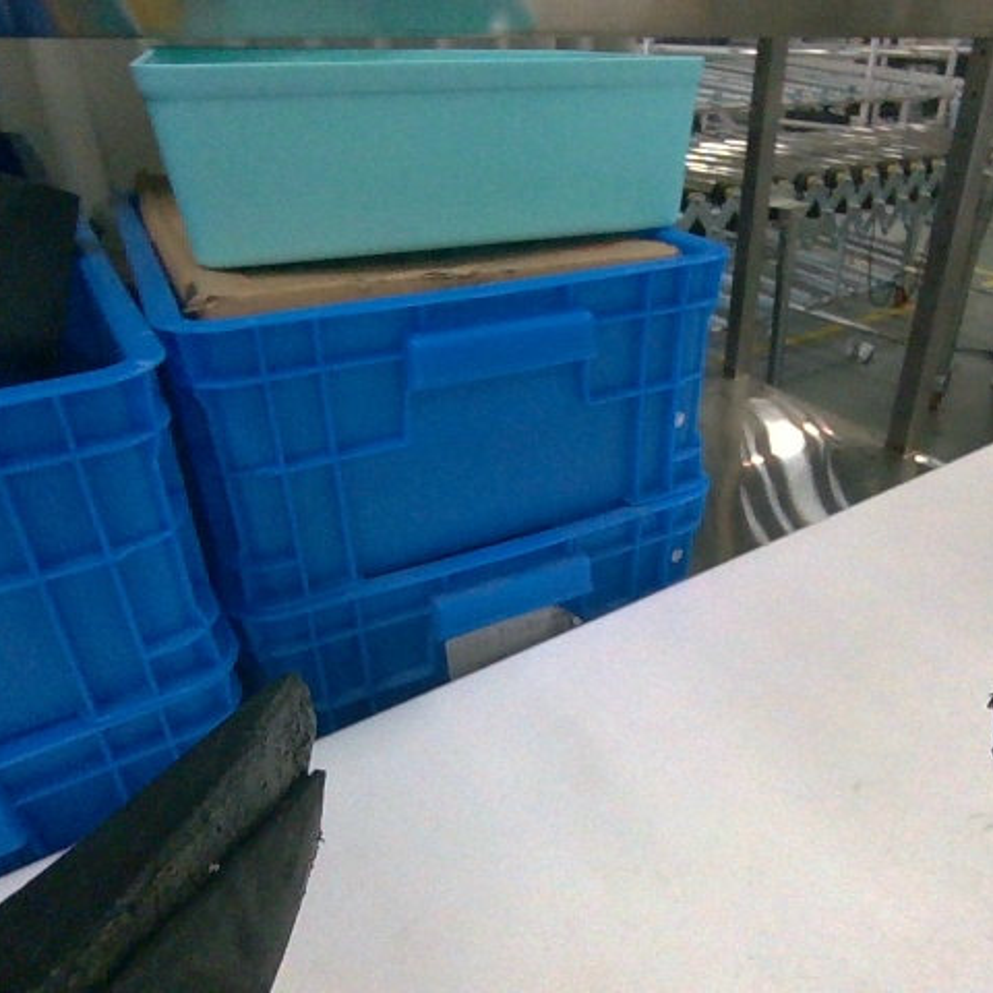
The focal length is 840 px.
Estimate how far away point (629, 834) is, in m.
0.387
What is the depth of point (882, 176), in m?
2.022
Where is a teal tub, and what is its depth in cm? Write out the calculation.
Location: (305, 154)
Edge pixels: (163, 156), (683, 160)
Size in the image = sqrt((683 - 163)^2 + (160 - 156)^2) = 520 px
Real size ≈ 29.8 cm
Distance from the camera = focal length * real size / size in the image = 840 * 29.8 / 520 = 48.1 cm
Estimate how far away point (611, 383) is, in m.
0.500
